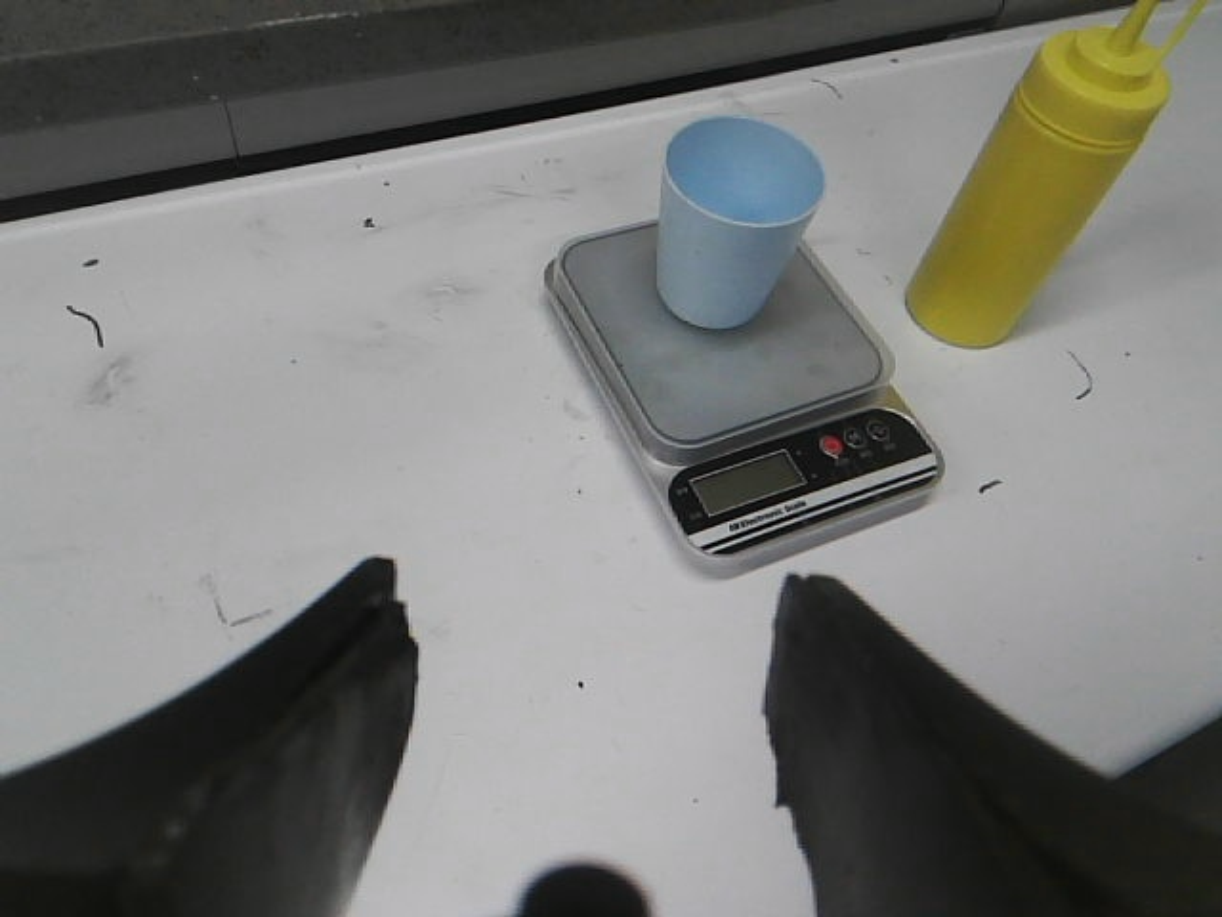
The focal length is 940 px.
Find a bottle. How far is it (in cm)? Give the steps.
Location: (1093, 90)
Endpoints: (997, 123), (1107, 192)
Size in pixels = √((1107 − 997)² + (192 − 123)²) = 130 px
True size ≈ 6.3 cm
Distance = focal length × true size / size in pixels = 940 × 6.3 / 130 = 45.6 cm
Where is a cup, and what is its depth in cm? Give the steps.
Location: (739, 180)
Endpoints: (676, 313), (767, 124)
Size in pixels = √((767 − 676)² + (313 − 124)²) = 210 px
True size ≈ 9.9 cm
Distance = focal length × true size / size in pixels = 940 × 9.9 / 210 = 44.3 cm
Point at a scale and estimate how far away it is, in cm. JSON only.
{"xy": [770, 434], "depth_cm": 46.1}
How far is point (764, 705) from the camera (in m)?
0.406
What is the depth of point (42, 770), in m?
0.064
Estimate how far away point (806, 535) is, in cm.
44.2
